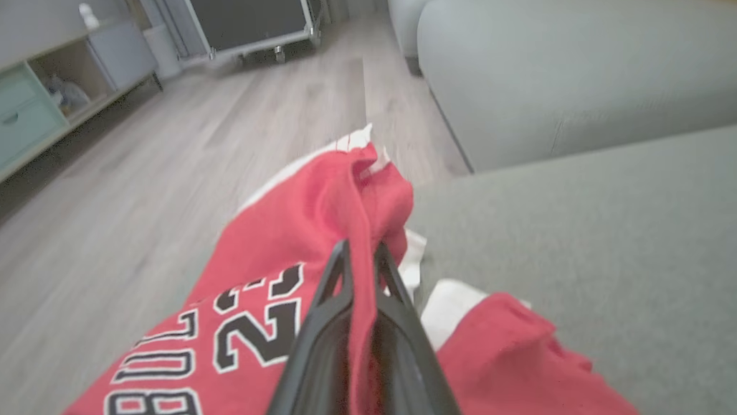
Looking at the spot at pixel (210, 146) and the spot at pixel (296, 21), what sits nearer the lens is the spot at pixel (210, 146).
Of the spot at pixel (735, 95) and the spot at pixel (150, 24), the more distant from the viewpoint is the spot at pixel (150, 24).
With the spot at pixel (135, 224) set to zero depth, the spot at pixel (304, 117) sits at 0.43m.
The real-world distance between the spot at pixel (135, 224) and the spot at pixel (210, 146) is approximately 0.50m.
